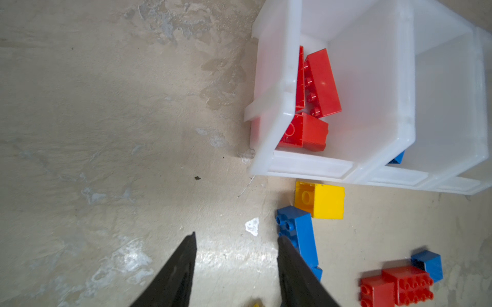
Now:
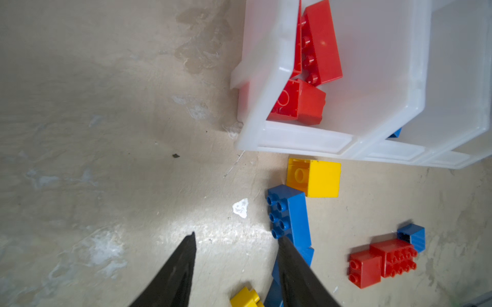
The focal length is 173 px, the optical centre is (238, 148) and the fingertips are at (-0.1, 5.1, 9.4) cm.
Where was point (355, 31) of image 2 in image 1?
[351, 72]
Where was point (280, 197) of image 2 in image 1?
[288, 217]
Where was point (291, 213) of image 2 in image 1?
[298, 232]
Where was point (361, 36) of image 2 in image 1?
[357, 77]
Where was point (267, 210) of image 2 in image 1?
[276, 229]
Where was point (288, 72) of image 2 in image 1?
[290, 115]
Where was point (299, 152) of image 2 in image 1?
[305, 177]
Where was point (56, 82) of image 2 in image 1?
[110, 120]
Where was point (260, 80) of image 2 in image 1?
[269, 119]
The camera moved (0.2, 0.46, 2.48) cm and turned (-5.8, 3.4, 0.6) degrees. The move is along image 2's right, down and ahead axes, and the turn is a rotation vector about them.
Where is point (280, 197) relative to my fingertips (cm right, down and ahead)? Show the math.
In image 1: (288, 217)
Lens distortion: small
With the camera's turn undone = (288, 217) rotated by (5.8, -3.4, -0.6) degrees = (276, 196)
Shift in x = 276 - 280 = -4 px, too small to triangulate
Depth ≈ 15.6 cm
Right of the camera ≈ 3.8 cm
Down from the camera ≈ 4.2 cm
Offset = (right, down, depth) - fingertips = (3.8, 4.2, 15.6) - (-0.1, 5.1, 9.4) = (3.9, -0.9, 6.2) cm
Between the fingers? no
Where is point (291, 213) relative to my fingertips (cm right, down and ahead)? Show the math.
In image 1: (298, 232)
Lens distortion: small
With the camera's turn undone = (298, 232) rotated by (5.8, -3.4, -0.6) degrees = (285, 209)
Shift in x = 285 - 291 = -6 px, too small to triangulate
Depth ≈ 14.7 cm
Right of the camera ≈ 4.5 cm
Down from the camera ≈ 5.2 cm
Offset = (right, down, depth) - fingertips = (4.5, 5.2, 14.7) - (-0.1, 5.1, 9.4) = (4.6, 0.1, 5.3) cm
Between the fingers? no
